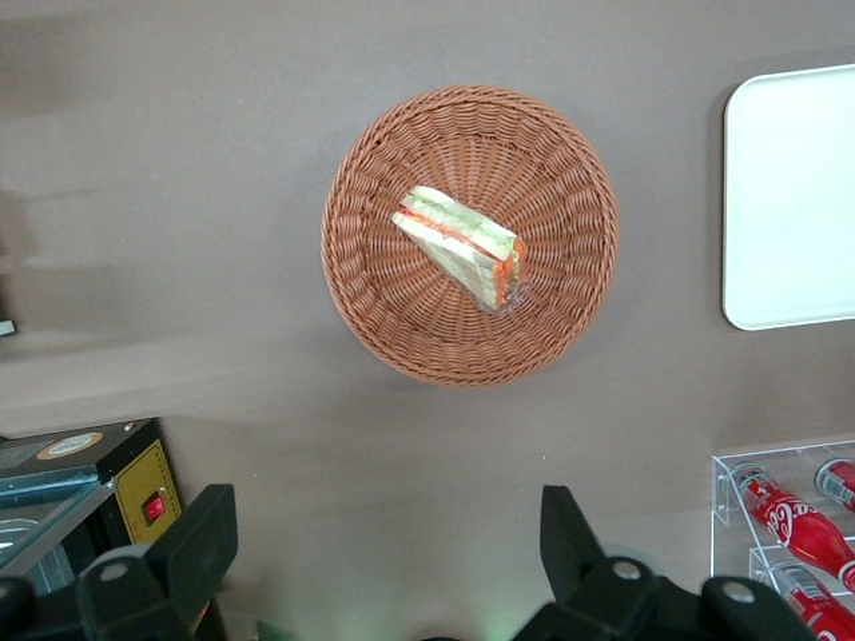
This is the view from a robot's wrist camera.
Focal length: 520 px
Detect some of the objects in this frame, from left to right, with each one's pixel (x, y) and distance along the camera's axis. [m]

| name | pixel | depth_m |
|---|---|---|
| black and yellow machine | [72, 498] | 0.473 |
| wrapped sandwich | [488, 259] | 0.436 |
| brown wicker basket | [506, 155] | 0.533 |
| clear plastic bin | [739, 545] | 0.651 |
| white tray | [788, 259] | 0.568 |
| red soda bottle | [808, 534] | 0.496 |
| red soda bottle | [826, 617] | 0.507 |

